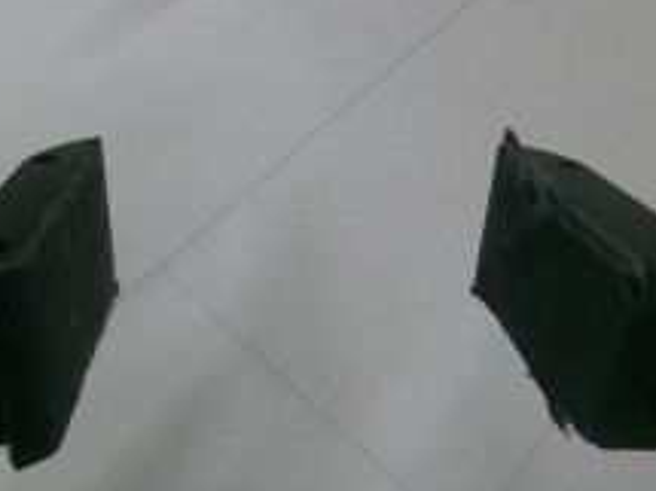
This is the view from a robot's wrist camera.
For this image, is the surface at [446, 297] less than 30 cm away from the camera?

yes

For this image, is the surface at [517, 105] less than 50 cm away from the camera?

yes

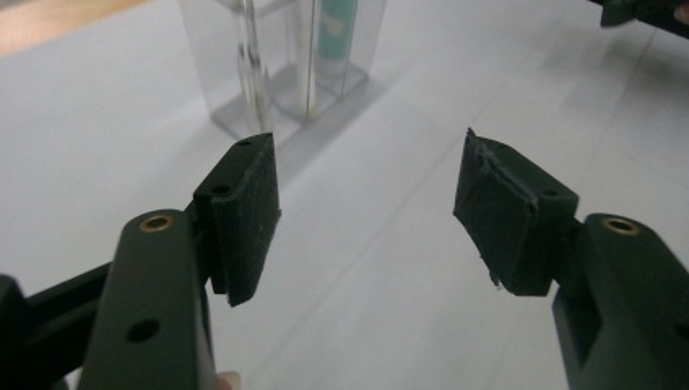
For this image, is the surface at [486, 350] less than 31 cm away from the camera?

yes

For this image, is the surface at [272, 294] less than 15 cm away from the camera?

no

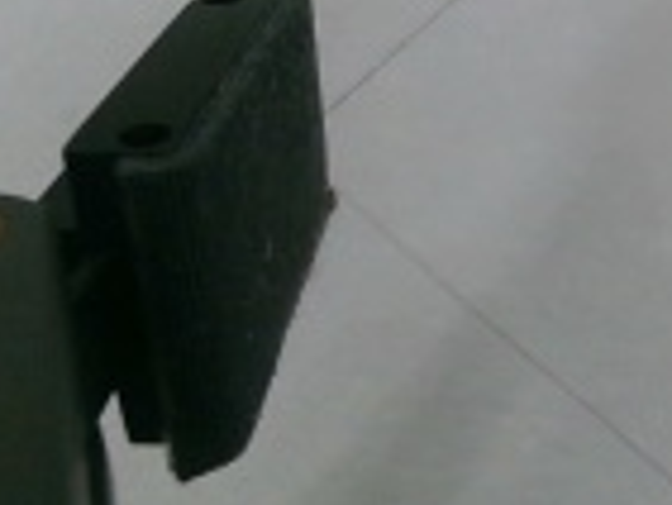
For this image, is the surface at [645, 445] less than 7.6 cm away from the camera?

no

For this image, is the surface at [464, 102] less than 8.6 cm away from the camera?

no

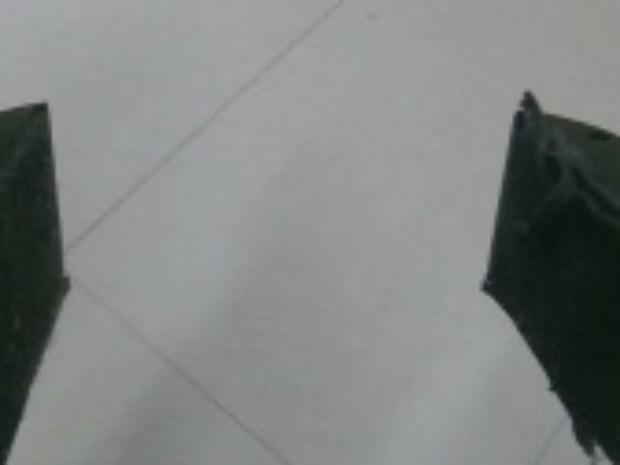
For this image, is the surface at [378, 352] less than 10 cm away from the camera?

no

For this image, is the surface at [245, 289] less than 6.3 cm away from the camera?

no

